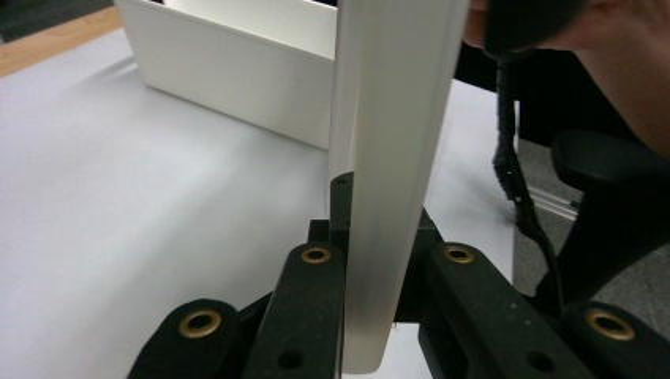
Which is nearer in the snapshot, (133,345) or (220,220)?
(133,345)

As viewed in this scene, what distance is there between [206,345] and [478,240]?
0.27 meters

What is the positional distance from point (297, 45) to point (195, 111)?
0.12m

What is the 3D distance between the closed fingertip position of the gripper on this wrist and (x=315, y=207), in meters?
0.17

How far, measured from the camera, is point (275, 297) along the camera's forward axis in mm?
62

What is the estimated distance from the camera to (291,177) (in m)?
0.30

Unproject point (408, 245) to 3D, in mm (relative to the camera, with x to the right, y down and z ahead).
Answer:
(14, 11, 68)

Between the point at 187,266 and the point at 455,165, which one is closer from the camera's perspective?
the point at 187,266

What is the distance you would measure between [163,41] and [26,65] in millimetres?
215

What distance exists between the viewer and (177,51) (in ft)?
0.99

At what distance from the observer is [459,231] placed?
28.4 cm

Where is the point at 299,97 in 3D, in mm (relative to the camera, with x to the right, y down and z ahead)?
(-30, -78, 287)

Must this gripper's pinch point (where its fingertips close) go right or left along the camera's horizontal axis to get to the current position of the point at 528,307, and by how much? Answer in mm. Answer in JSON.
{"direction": "right", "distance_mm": 24}

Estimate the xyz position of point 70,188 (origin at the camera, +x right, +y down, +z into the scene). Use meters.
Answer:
(-0.201, -0.001, 0.258)

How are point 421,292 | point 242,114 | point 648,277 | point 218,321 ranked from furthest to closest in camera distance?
1. point 648,277
2. point 242,114
3. point 421,292
4. point 218,321

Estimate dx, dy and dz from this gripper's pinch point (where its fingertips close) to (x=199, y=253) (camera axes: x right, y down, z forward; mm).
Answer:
(-103, 36, 123)

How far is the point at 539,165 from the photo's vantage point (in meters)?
1.27

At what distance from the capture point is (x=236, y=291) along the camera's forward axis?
222 millimetres

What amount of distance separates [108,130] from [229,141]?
0.353ft

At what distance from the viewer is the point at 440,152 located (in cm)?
35.2

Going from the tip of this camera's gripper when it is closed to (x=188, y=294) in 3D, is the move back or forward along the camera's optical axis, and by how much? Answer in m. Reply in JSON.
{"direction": "forward", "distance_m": 0.102}

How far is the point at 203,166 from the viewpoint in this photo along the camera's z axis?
292 millimetres

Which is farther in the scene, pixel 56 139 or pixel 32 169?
pixel 56 139

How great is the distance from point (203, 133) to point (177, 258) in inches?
5.28

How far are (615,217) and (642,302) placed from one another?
95.5cm

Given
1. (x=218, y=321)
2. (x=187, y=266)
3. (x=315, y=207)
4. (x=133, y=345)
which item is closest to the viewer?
(x=218, y=321)

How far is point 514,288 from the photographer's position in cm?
6.4
